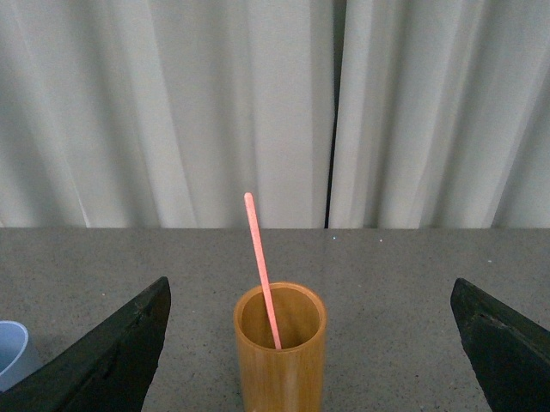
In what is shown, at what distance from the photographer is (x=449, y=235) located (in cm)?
61.7

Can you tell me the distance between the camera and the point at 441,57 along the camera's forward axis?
48.4 centimetres

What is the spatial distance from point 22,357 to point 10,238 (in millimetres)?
431

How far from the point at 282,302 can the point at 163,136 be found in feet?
1.18

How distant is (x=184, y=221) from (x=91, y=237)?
0.17m

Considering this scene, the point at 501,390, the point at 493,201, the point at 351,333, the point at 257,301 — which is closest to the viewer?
the point at 501,390

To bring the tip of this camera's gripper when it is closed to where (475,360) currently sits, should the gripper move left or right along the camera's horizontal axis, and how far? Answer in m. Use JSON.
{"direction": "right", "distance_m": 0.044}

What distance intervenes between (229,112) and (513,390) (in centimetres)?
54.4

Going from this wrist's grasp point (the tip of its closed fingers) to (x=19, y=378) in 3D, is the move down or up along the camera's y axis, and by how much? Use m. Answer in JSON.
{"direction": "down", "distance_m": 0.124}

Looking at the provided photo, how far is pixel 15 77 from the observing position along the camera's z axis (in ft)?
1.78

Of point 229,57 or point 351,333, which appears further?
point 229,57

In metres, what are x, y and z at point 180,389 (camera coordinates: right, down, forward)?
(-0.103, 0.194, 0.368)

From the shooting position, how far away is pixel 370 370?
38.6 cm

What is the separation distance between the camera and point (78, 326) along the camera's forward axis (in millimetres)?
446

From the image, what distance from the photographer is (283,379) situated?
27.2 cm

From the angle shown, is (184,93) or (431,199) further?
(431,199)

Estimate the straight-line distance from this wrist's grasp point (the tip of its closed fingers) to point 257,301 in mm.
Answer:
228

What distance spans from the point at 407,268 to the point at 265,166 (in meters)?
0.28

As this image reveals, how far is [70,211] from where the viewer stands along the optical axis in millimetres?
681

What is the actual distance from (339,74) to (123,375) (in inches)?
21.51

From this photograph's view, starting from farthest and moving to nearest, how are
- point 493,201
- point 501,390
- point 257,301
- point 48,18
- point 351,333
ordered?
1. point 493,201
2. point 48,18
3. point 351,333
4. point 257,301
5. point 501,390

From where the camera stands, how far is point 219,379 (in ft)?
1.24

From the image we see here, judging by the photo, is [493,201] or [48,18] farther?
[493,201]

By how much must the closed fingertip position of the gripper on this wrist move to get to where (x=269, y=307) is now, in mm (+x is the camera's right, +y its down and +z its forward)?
(-14, 67, 213)

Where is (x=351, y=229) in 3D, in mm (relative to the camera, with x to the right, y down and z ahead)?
(141, 36, 634)

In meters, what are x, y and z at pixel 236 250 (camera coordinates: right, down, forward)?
(-0.066, 0.068, 0.582)

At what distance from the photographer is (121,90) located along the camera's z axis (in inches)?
21.88
